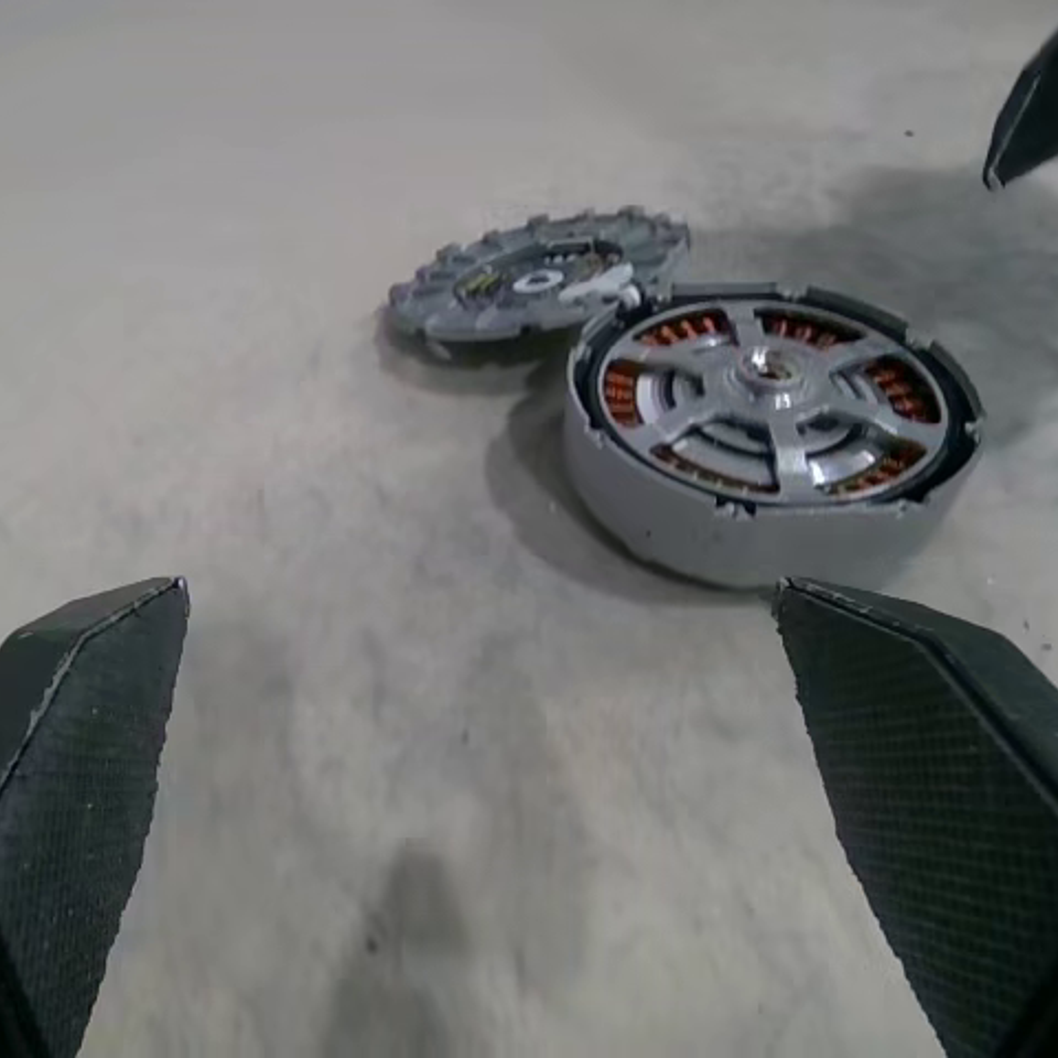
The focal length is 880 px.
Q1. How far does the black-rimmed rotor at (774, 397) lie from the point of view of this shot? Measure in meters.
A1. 0.207 m

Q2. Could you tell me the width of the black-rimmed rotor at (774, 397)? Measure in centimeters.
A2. 9.2 cm

